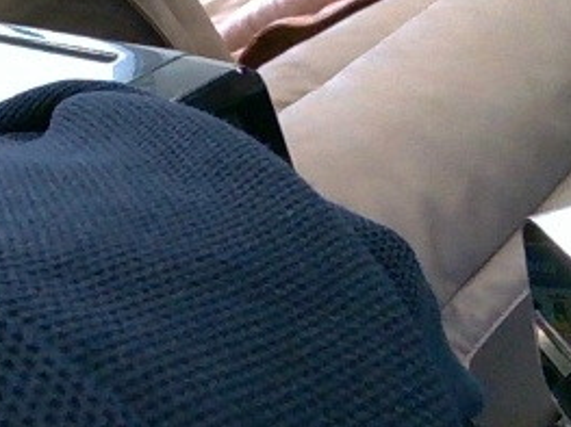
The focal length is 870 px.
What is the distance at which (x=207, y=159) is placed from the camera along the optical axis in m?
0.078

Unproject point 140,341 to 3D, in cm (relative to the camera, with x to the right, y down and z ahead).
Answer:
(-1.0, 0.9, 6.1)

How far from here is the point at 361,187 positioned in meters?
0.505

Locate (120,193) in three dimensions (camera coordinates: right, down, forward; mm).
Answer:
(-14, -2, 72)

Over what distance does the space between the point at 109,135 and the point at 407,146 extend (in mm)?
471

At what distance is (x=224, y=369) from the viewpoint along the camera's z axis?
6.3 cm

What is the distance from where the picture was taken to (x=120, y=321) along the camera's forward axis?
6.1cm

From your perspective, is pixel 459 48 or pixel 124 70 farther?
pixel 459 48

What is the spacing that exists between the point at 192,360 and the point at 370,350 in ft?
0.047

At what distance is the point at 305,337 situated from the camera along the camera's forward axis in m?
0.067

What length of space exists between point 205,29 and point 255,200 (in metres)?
0.709

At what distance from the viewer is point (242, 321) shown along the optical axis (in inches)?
2.58

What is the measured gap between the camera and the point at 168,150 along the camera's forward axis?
79mm

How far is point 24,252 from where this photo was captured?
2.51 inches

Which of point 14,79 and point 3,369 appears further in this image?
point 14,79

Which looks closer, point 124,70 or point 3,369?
point 3,369

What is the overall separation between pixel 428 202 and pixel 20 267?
468 mm
